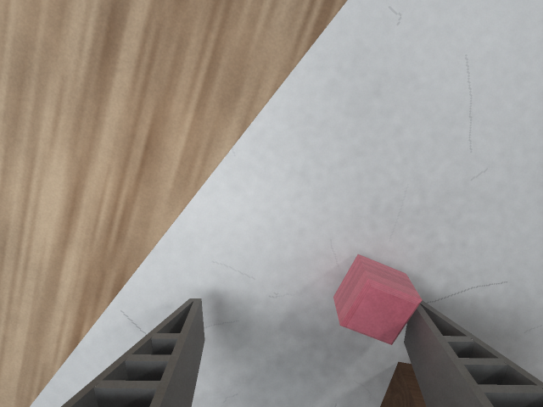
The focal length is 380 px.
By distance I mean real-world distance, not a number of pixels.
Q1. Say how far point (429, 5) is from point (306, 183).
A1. About 0.060 metres

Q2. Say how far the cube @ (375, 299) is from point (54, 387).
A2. About 0.132 metres

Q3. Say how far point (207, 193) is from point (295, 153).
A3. About 0.031 metres

